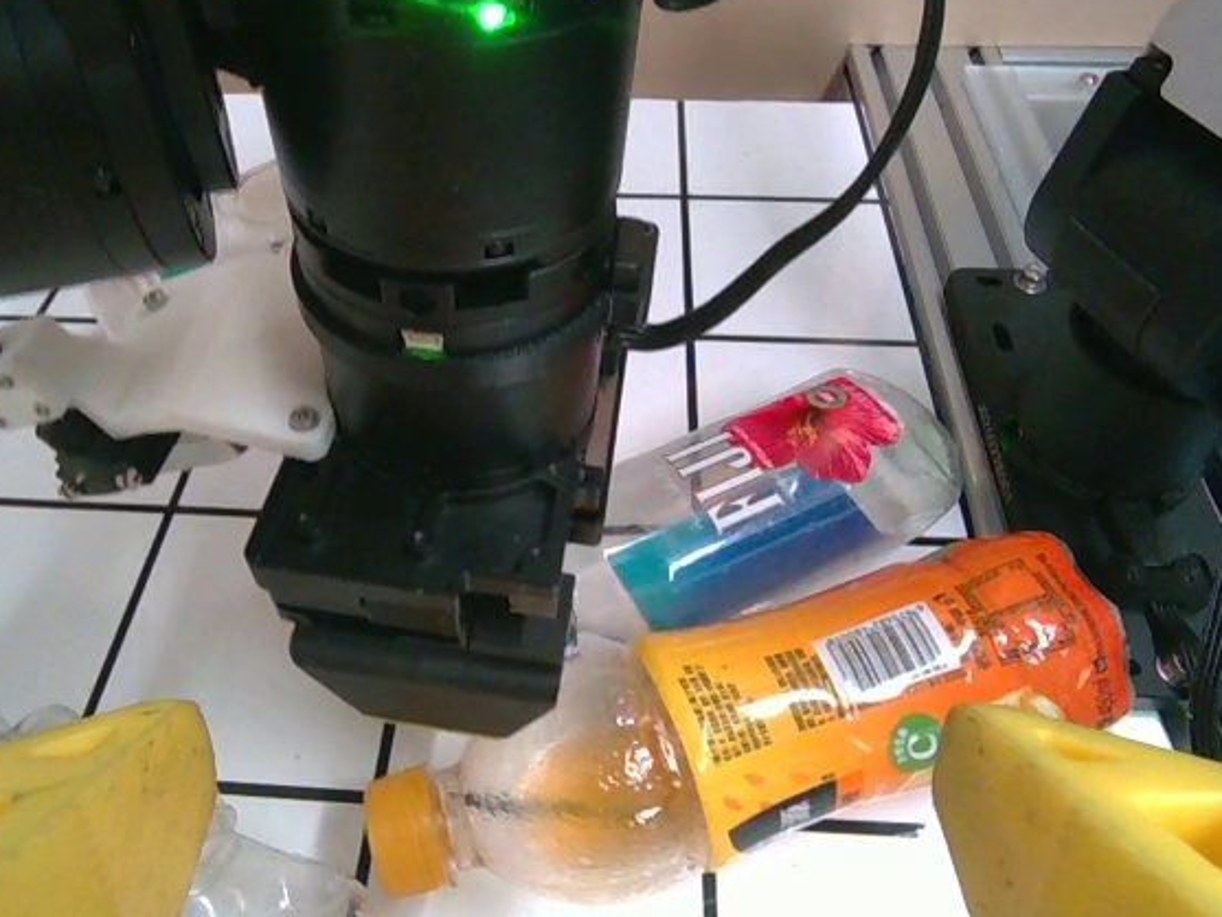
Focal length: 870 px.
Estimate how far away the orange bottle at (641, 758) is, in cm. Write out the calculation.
Real span ≈ 20.3 cm
Edge pixels: (373, 851), (1103, 599)
Span in pixels = sqrt((1103 - 373)^2 + (851 - 599)^2) = 772 px
Distance = focal length * real span / span in pixels = 870 * 20.3 / 772 = 22.9 cm
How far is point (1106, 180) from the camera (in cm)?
23.7
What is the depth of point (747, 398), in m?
0.359
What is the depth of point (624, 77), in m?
0.123
